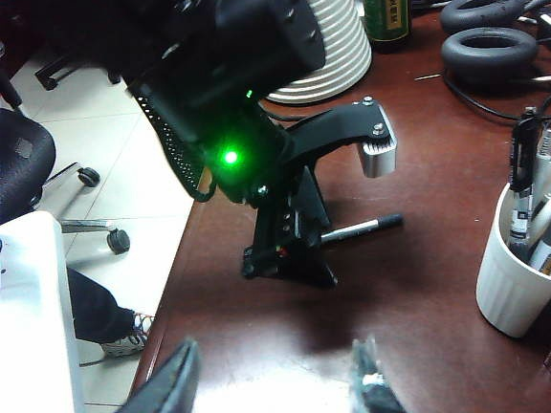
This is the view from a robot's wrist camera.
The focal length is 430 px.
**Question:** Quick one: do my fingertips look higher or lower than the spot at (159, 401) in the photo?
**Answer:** Higher.

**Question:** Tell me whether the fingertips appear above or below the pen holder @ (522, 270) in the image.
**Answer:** Below.

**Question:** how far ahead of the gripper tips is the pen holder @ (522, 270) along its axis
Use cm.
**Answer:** Roughly 12.8 centimeters.

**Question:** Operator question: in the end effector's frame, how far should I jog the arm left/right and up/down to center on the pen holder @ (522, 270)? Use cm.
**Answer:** 12.7 centimeters right, 9.3 centimeters down.

